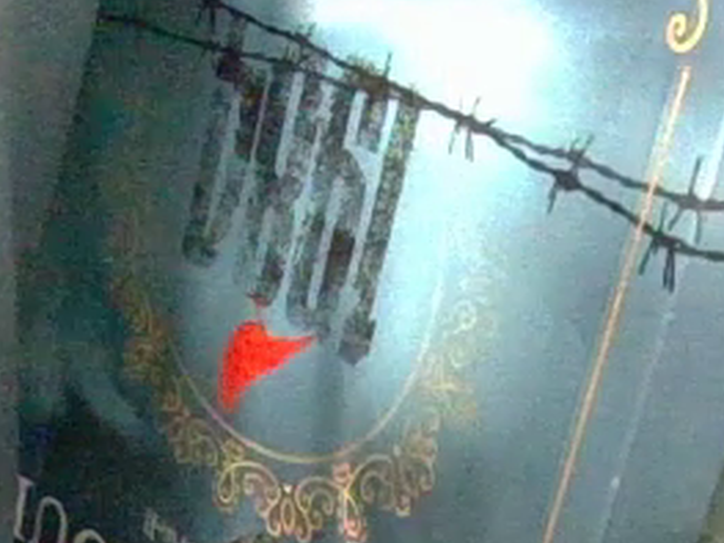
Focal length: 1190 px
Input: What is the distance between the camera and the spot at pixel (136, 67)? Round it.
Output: ~18 cm
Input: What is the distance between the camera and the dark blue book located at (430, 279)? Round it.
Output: ~14 cm
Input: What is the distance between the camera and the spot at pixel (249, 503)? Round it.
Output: ~16 cm
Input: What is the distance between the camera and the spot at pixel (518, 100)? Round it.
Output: ~13 cm
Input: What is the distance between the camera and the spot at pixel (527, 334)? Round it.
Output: ~13 cm
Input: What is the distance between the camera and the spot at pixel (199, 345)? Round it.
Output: ~17 cm
